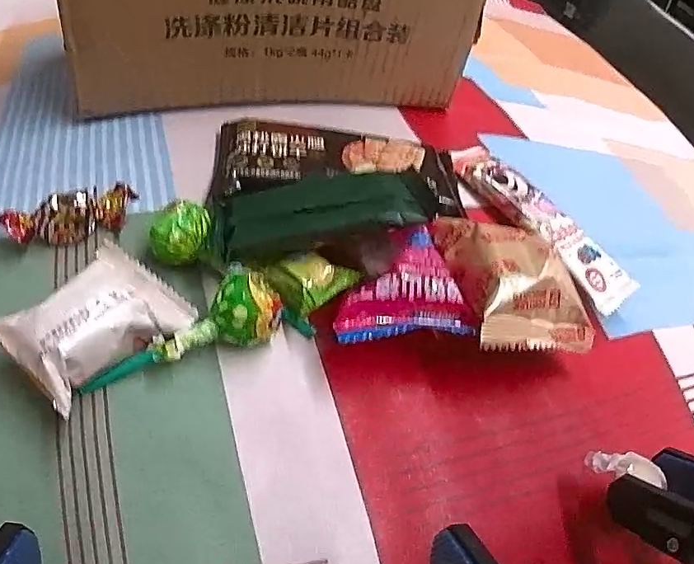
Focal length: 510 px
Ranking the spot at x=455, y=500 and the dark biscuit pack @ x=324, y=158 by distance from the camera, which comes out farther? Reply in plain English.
Comparing the spot at x=455, y=500 with the dark biscuit pack @ x=324, y=158, the object at greater depth is the dark biscuit pack @ x=324, y=158.
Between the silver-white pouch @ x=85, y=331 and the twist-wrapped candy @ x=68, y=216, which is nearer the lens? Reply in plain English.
Looking at the twist-wrapped candy @ x=68, y=216 and the silver-white pouch @ x=85, y=331, what sits nearer the lens is the silver-white pouch.
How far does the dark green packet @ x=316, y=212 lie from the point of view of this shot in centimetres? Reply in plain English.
From the viewpoint of this photo, the dark green packet @ x=316, y=212 is 19.5 centimetres away.
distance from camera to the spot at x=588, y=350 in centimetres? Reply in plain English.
Judging by eye, the spot at x=588, y=350 is 20.3 centimetres from the camera.
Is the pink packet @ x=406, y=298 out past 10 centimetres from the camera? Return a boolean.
true
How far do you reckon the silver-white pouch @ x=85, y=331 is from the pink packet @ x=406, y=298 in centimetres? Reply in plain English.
The vector from the silver-white pouch @ x=85, y=331 to the pink packet @ x=406, y=298 has a length of 11.0 centimetres.
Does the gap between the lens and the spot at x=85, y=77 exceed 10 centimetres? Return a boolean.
true
